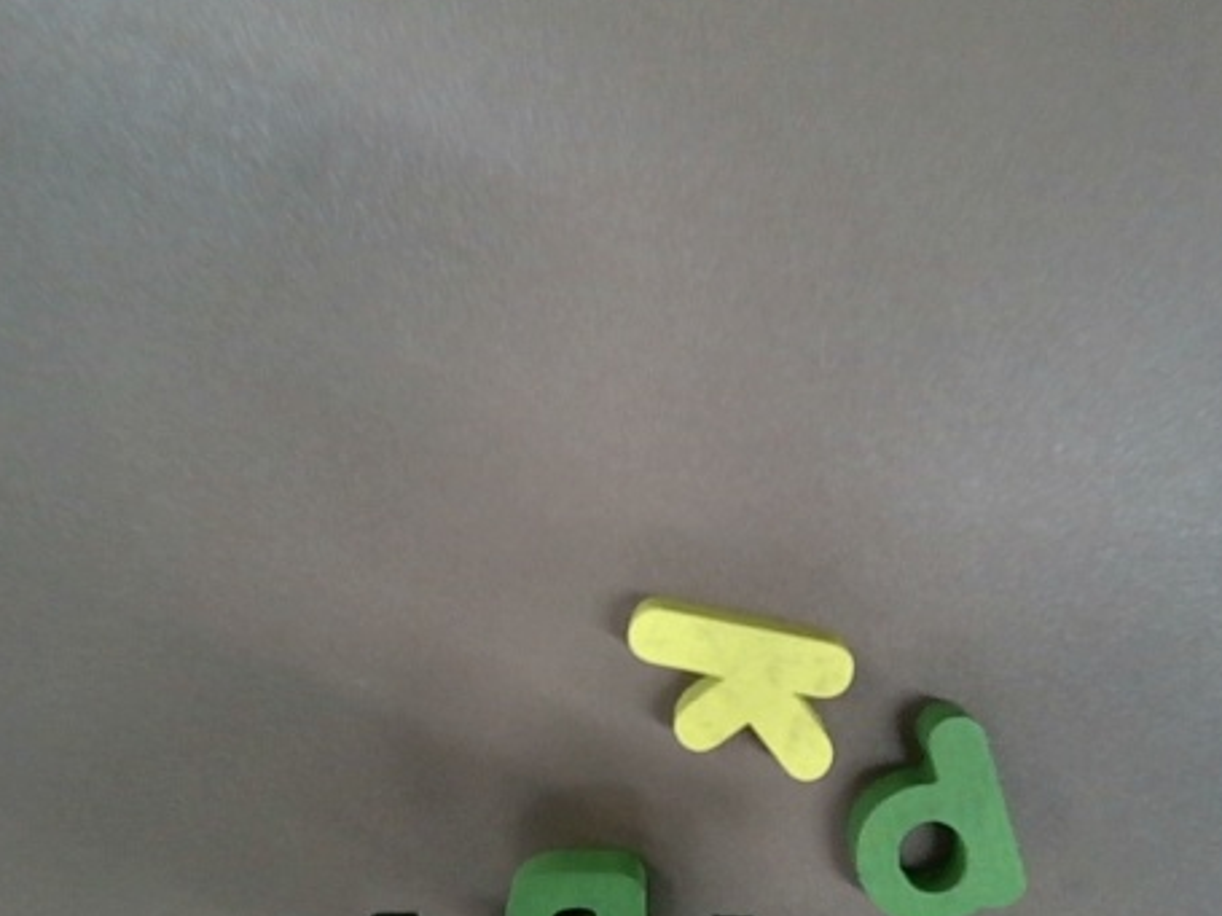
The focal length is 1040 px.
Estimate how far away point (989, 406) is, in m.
0.150
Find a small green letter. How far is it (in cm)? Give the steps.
Location: (949, 791)
Edge pixels: (850, 839), (1003, 796)
Apparent span = sqrt((1003 - 850)^2 + (839 - 796)^2) = 159 px
Real span: about 2.4 cm
Depth = focal length * real span / apparent span = 1040 * 2.4 / 159 = 15.7 cm
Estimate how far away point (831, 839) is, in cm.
16.7
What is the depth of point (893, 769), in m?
0.164
